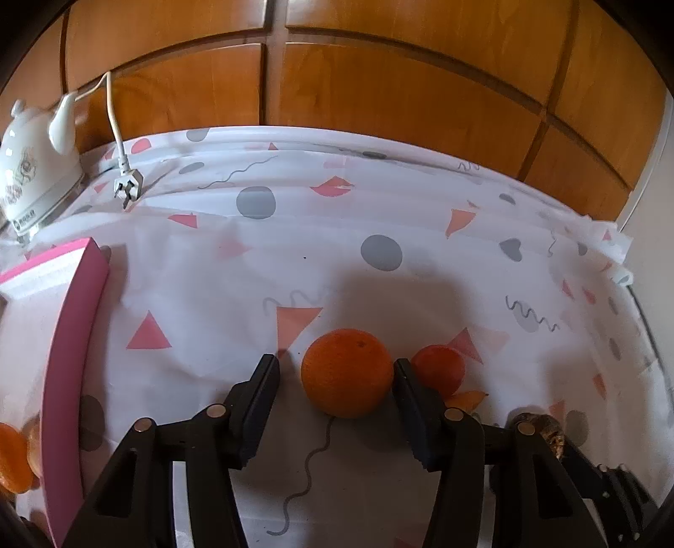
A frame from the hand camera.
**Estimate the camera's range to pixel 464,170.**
10.9 inches

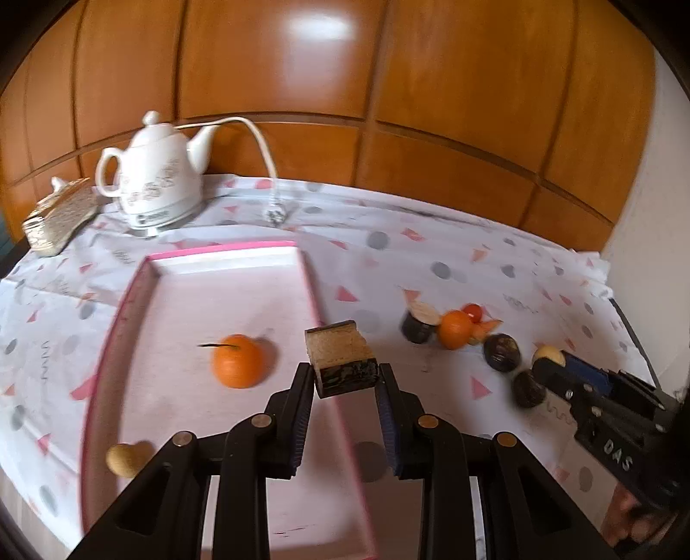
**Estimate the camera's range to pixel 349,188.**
17.3 inches

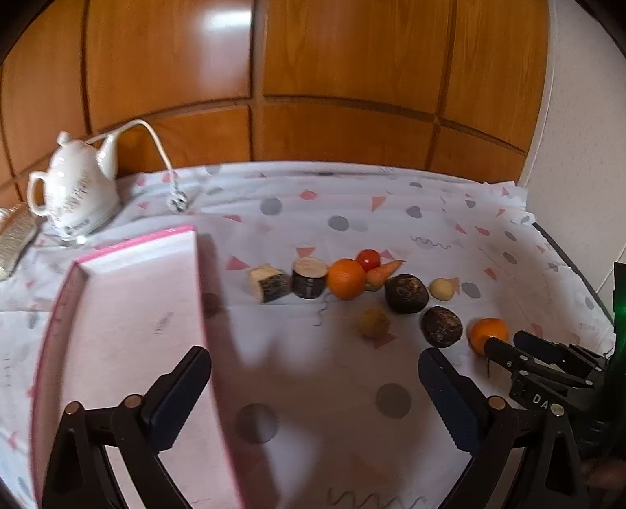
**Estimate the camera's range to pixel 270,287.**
8.5 inches

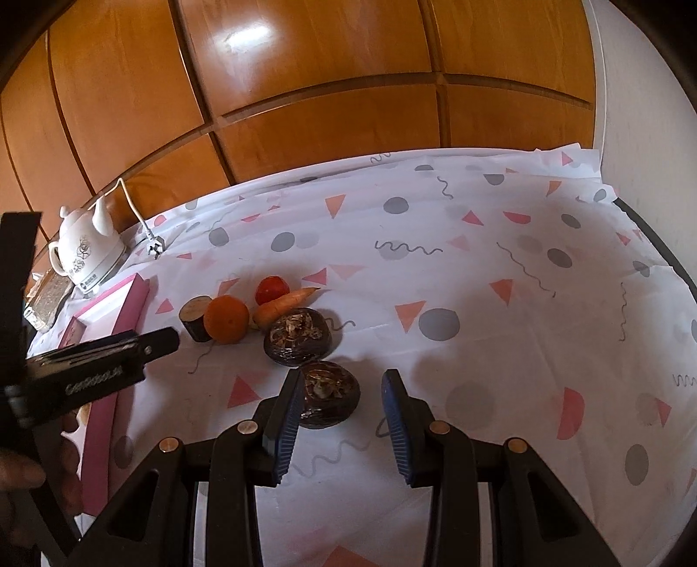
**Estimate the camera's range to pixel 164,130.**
12.9 inches

